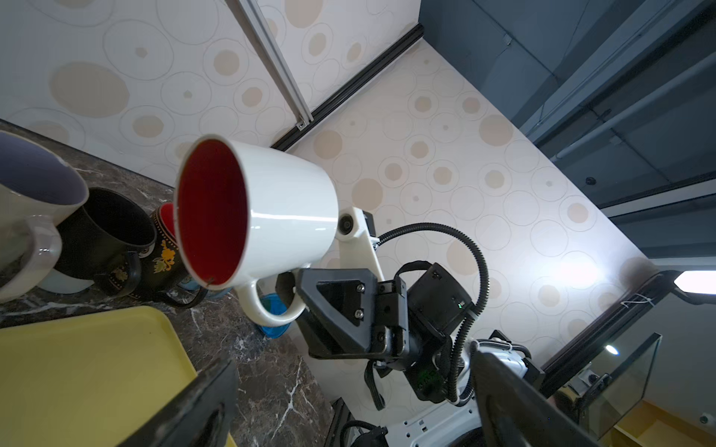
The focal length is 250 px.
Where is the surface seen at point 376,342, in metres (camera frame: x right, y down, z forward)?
(0.017, 0.089, 0.202)

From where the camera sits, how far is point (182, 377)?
1.187 ft

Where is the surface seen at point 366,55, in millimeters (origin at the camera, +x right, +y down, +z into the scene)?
(39, -528, 837)

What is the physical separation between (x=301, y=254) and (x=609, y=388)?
0.715 meters

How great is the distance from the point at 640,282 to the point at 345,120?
0.988 metres

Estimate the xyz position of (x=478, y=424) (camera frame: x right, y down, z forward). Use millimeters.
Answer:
(211, 319, 426)

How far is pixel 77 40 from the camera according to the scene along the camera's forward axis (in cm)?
39.9

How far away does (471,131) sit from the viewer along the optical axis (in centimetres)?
82.5

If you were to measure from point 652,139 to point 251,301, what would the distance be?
3427mm

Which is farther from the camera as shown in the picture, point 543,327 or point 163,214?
point 543,327

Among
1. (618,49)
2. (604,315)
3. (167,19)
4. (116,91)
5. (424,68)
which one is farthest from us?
(618,49)

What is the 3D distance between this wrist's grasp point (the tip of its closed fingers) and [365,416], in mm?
791

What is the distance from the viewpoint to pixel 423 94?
86.7cm

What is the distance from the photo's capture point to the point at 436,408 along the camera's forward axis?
0.442m

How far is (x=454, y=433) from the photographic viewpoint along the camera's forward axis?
415 millimetres

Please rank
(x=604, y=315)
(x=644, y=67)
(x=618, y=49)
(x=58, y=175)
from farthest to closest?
(x=644, y=67) > (x=618, y=49) > (x=604, y=315) > (x=58, y=175)

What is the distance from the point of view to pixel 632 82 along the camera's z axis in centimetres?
206.6

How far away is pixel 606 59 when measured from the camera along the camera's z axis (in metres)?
1.837

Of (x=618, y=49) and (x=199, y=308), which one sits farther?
(x=618, y=49)

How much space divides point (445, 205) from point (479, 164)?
0.168 metres

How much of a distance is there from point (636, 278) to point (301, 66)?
1.094 m

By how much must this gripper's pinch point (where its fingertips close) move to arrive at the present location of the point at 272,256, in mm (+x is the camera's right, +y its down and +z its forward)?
(-48, -33, 53)

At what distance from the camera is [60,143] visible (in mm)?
456

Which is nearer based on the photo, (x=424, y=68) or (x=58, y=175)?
(x=58, y=175)

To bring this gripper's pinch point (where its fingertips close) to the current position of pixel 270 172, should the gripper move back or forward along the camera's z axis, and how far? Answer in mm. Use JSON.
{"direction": "forward", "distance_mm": 50}

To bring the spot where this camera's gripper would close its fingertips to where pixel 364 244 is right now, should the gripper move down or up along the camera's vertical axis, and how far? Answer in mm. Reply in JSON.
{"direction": "up", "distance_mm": 30}
